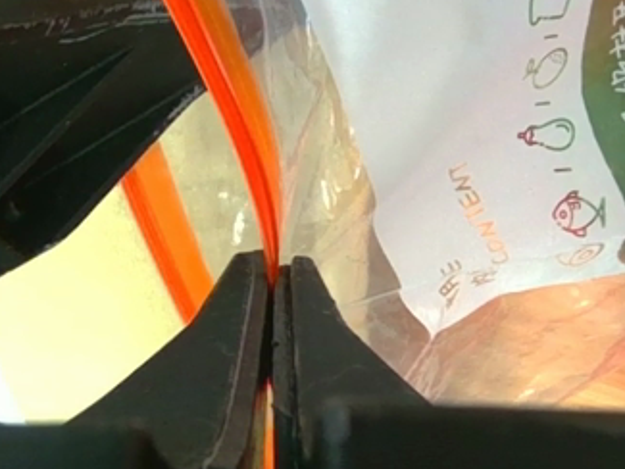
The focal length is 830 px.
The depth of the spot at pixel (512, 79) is 18.0 cm.
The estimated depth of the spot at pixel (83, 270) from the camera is 31.7 cm.
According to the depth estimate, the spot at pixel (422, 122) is 17.6 cm from the camera.
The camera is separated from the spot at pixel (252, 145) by 13.2 cm.
